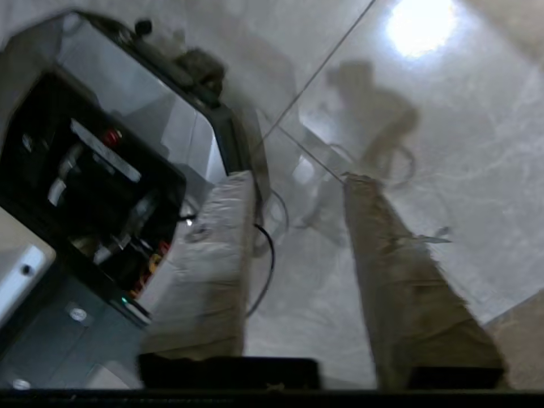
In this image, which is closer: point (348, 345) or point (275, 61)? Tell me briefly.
Point (275, 61) is in front.
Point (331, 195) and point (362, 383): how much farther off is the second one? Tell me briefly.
Depth difference is 0.183m.
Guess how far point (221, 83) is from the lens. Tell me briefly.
Estimated at 0.663m.
